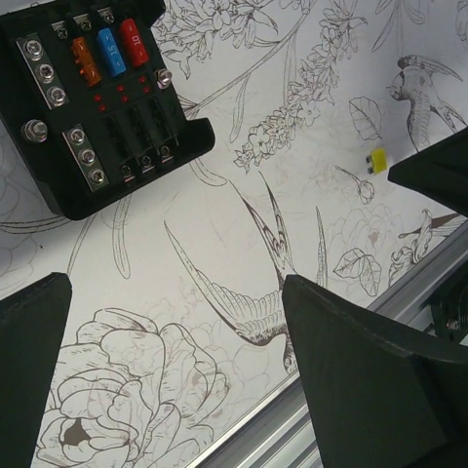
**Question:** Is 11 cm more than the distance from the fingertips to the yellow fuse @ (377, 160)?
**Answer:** no

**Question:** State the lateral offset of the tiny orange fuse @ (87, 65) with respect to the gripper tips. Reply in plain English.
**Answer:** I'd say 3.4 cm left.

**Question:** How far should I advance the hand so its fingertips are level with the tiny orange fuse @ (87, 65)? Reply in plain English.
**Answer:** The tiny orange fuse @ (87, 65): 8.0 cm.

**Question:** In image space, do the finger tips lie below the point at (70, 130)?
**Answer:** Yes.

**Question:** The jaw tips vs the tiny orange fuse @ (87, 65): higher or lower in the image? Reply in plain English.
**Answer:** The jaw tips are lower in the image.

